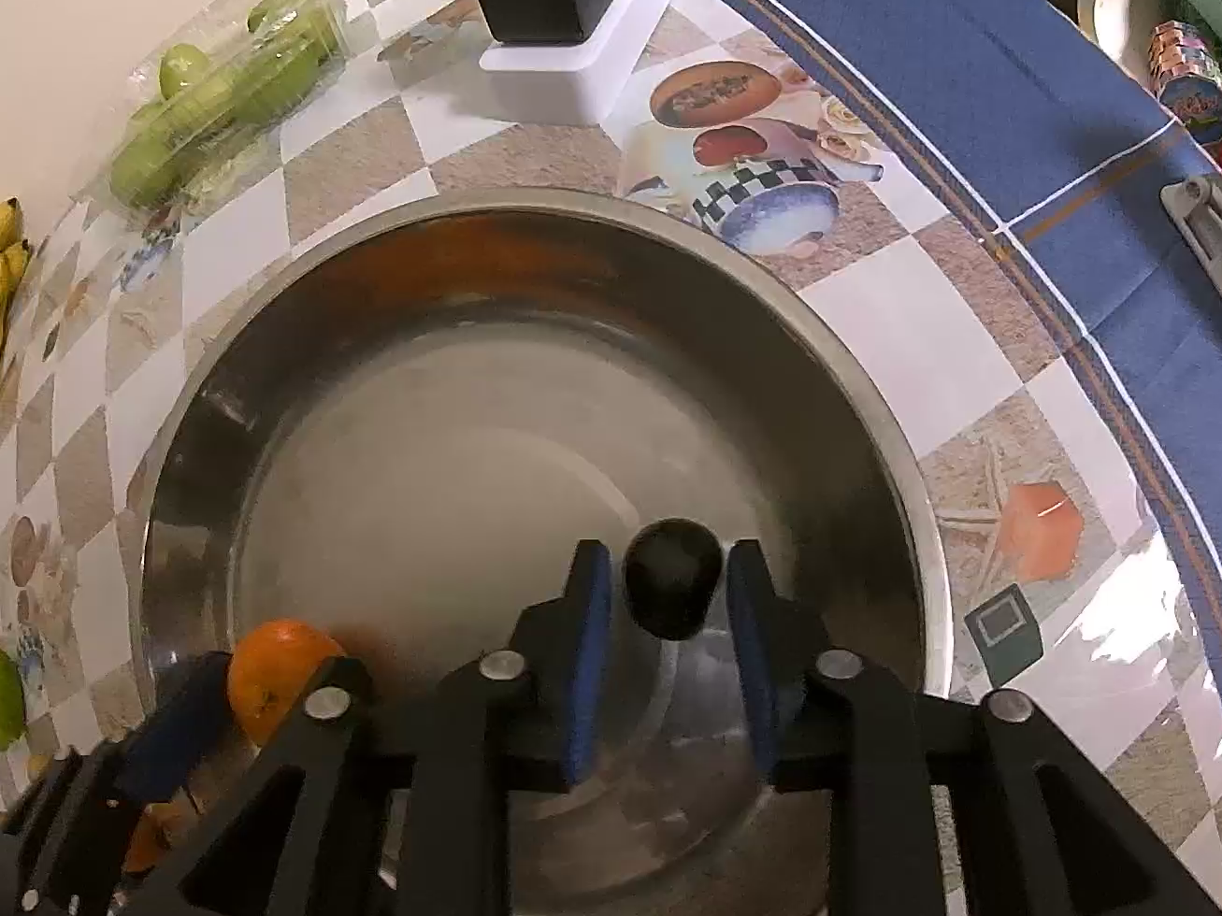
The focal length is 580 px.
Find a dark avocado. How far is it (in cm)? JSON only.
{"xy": [673, 577], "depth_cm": 11.9}
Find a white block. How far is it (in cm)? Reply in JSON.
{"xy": [587, 67], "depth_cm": 17.5}
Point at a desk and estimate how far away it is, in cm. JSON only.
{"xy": [908, 291], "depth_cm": 16.7}
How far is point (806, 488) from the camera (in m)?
0.140
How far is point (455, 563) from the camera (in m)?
0.151
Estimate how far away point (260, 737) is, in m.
0.106
